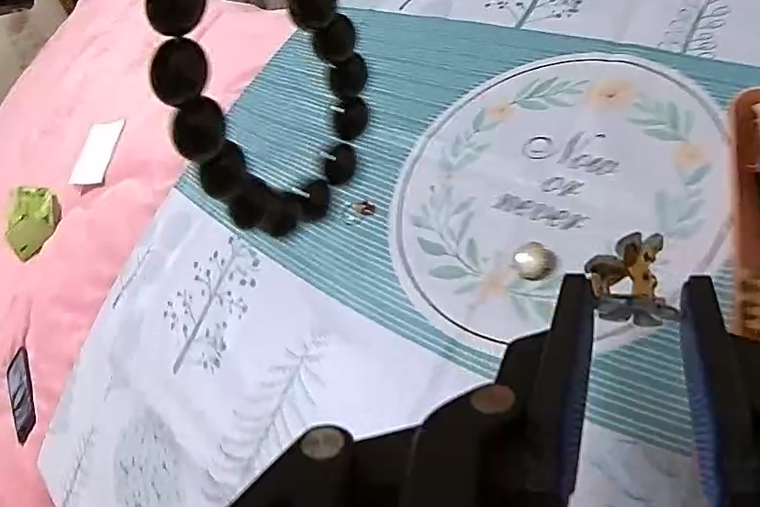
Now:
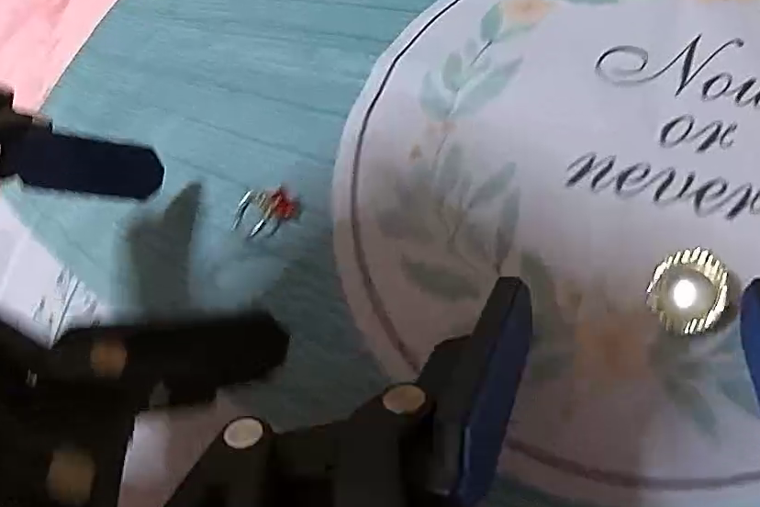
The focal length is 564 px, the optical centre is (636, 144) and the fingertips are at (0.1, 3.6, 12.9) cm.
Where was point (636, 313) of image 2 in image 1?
[506, 268]
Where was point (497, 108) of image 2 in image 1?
[472, 168]
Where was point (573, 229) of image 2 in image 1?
[491, 228]
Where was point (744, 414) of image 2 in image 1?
[540, 317]
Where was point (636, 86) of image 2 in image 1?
[540, 159]
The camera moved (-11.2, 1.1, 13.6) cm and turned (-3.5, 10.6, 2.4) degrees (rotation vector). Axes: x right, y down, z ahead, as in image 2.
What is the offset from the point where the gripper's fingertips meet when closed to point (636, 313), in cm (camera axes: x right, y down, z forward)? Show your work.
In image 1: (506, 268)
Lens distortion: small
With the camera's turn undone = (506, 268) rotated by (3.5, -10.6, -2.4) degrees = (397, 247)
Parallax in x = 397 - 636 = -239 px
Pixels from centre = 397 - 636 = -239 px
Depth = (focal length * move right - pixels from centre * move ahead) / parallax = (564 * (-11.2) - (-239) * 13.6) / (-239) = (-6316.8 - (-3250.4)) / (-239) = -3066.4 / (-239) = 12.8 cm
Right of the camera = (x - centre x) * depth / focal length = (636 - 636) * 12.8 / 564 = 0.0 cm
Down from the camera = (y - centre y) * depth / focal length = (313 - 144) * 12.8 / 564 = 3.8 cm
Offset = (right, down, depth) - fingertips = (0.0, 3.8, 12.8) - (0.1, 3.6, 12.9) = (-0.1, 0.2, -0.1) cm
Is that point where the fingertips would close? yes
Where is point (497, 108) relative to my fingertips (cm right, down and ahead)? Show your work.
In image 1: (472, 168)
Lens distortion: small
With the camera's turn undone = (472, 168) rotated by (3.5, -10.6, -2.4) degrees = (352, 144)
Parallax in x = 352 - 497 = -145 px
Pixels from centre = 352 - 636 = -284 px
Depth = (focal length * move right - pixels from centre * move ahead) / parallax = (564 * (-11.2) - (-284) * 13.6) / (-145) = (-6316.8 - (-3862.4)) / (-145) = -2454.4 / (-145) = 16.9 cm
Right of the camera = (x - centre x) * depth / focal length = (497 - 636) * 16.9 / 564 = -4.2 cm
Down from the camera = (y - centre y) * depth / focal length = (108 - 144) * 16.9 / 564 = -1.1 cm
Offset = (right, down, depth) - fingertips = (-4.2, -1.1, 16.9) - (0.1, 3.6, 12.9) = (-4.3, -4.7, 4.0) cm
Is that point where the fingertips would close? no
